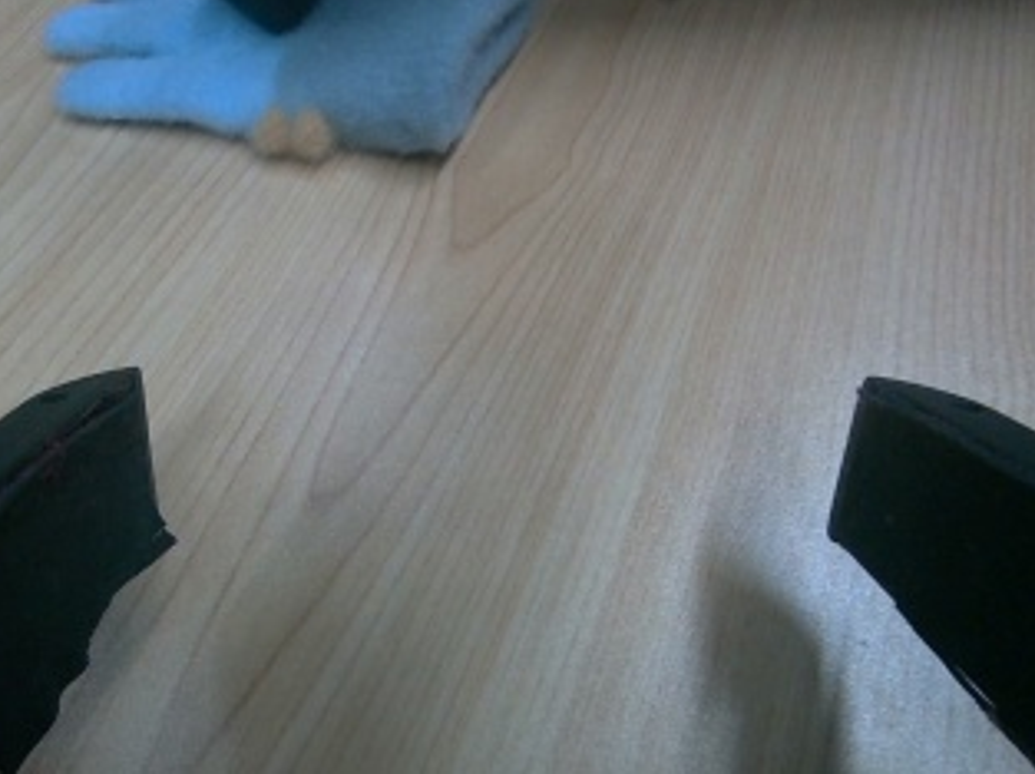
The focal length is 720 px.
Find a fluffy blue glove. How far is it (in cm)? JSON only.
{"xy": [372, 81], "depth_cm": 15.2}
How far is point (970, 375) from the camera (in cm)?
12.2
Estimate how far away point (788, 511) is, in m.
0.111
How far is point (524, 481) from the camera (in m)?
0.117
